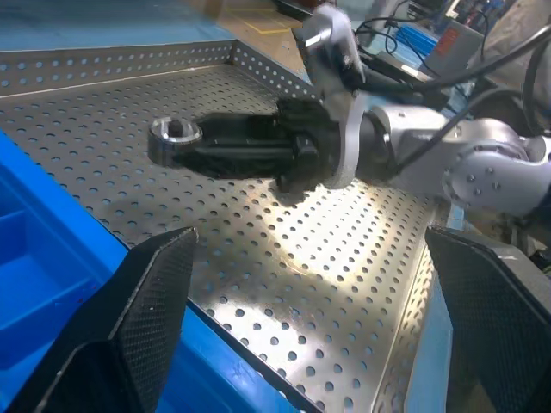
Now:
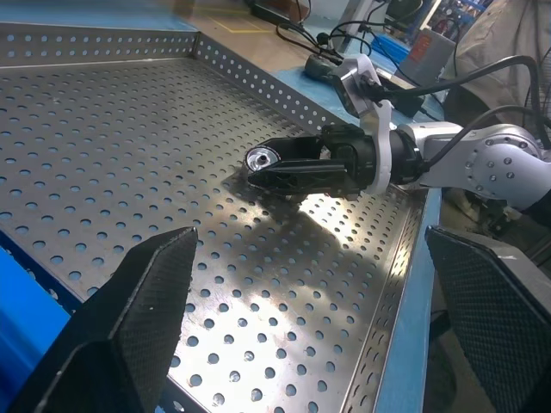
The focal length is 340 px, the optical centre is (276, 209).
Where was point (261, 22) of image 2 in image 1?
[288, 20]
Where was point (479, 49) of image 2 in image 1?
[506, 42]
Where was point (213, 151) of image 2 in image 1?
hidden
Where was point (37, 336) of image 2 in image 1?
hidden
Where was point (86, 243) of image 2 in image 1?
hidden
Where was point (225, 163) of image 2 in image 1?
hidden
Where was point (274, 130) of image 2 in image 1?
hidden
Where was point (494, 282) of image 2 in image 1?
on the gripper
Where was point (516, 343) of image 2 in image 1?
on the gripper
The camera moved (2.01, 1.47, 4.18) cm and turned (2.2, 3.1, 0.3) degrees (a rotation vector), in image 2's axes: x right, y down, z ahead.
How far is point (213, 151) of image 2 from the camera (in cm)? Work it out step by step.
In image 1: hidden, so can't triangulate
Estimated depth ≈ 33.1 cm
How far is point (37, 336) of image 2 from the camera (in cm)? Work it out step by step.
In image 1: hidden, so can't triangulate
Estimated depth ≈ 10.4 cm
